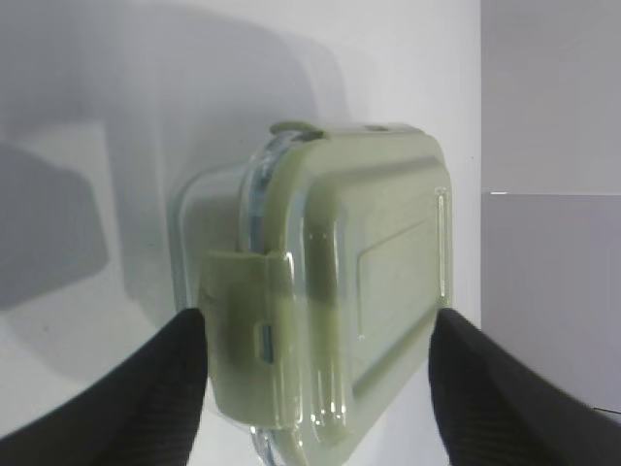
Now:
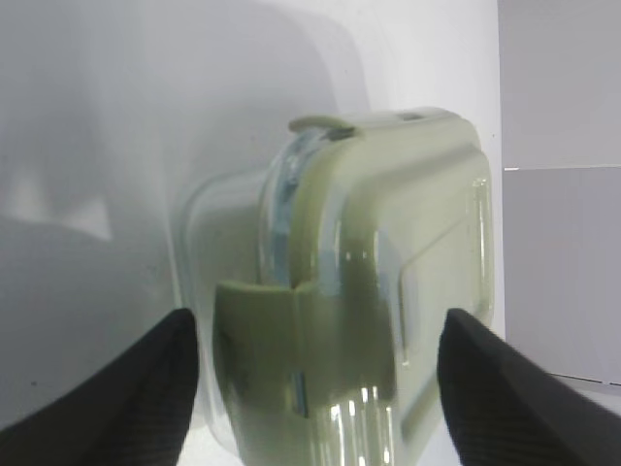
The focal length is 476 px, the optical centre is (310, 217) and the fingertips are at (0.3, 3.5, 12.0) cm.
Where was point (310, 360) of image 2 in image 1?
[274, 313]
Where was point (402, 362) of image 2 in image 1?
[357, 334]
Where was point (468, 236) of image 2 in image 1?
[427, 237]
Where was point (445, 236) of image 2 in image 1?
[403, 231]
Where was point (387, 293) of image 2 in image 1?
[344, 270]
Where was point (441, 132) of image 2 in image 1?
[404, 144]
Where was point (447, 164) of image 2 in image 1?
[406, 169]
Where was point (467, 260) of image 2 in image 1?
[426, 258]
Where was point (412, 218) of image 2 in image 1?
[371, 213]
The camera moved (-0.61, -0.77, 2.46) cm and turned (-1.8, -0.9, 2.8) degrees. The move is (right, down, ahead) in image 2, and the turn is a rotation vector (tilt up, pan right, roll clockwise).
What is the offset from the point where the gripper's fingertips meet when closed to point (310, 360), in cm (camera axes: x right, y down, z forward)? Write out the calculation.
Match in image 1: (274, 313)
Lens distortion: small
With the camera's turn undone = (274, 313) rotated by (1.8, 0.9, -2.8) degrees = (286, 299)
Disparity in y = 299 - 360 = -61 px
Pixels from centre = 299 - 217 = 82 px
Depth = (focal length × move down - pixels from centre × move ahead) / disparity = (476 × (-0.77) - 82 × 2.46) / (-61) = (-366.52 - 201.72) / (-61) = -568.24 / (-61) = 9.3 cm
Right of the camera = (x - centre x) × depth / focal length = (310 - 310) × 9.3 / 476 = 0.0 cm
Down from the camera = (y - centre y) × depth / focal length = (360 - 217) × 9.3 / 476 = 2.8 cm
Offset = (right, down, depth) - fingertips = (0.0, 2.8, 9.3) - (0.3, 3.5, 12.0) = (-0.3, -0.7, -2.7) cm
If I closed now, would that point be between the fingertips? maybe
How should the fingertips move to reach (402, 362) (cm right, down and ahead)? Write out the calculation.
Match in image 1: (357, 334)
Lens distortion: small
With the camera's turn undone = (357, 334) rotated by (1.8, 0.9, -2.8) degrees = (369, 316)
Disparity in y = 316 - 362 = -46 px
Pixels from centre = 316 - 217 = 99 px
Depth = (focal length × move down - pixels from centre × move ahead) / disparity = (476 × (-0.77) - 99 × 2.46) / (-46) = (-366.52 - 243.54) / (-46) = -610.06 / (-46) = 13.3 cm
Right of the camera = (x - centre x) × depth / focal length = (402 - 310) × 13.3 / 476 = 2.6 cm
Down from the camera = (y - centre y) × depth / focal length = (362 - 217) × 13.3 / 476 = 4.1 cm
Offset = (right, down, depth) - fingertips = (2.6, 4.1, 13.3) - (0.3, 3.5, 12.0) = (2.3, 0.6, 1.3) cm
If I closed now, would that point be between the fingertips? maybe
